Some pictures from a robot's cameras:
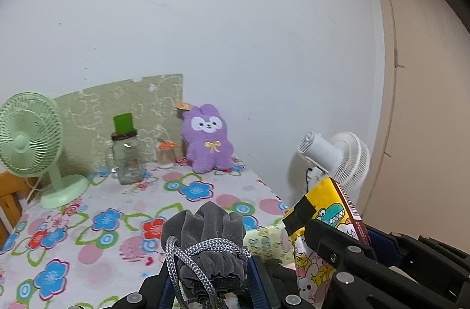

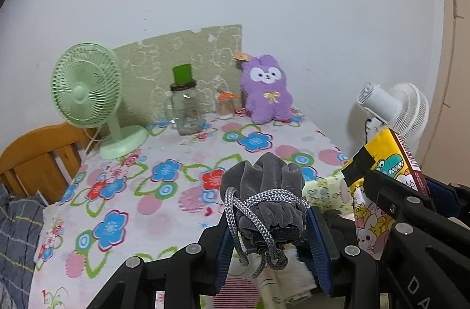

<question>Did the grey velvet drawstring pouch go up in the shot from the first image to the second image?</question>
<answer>yes</answer>
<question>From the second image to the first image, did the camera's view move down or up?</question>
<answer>up</answer>
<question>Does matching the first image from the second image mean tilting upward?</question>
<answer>yes</answer>
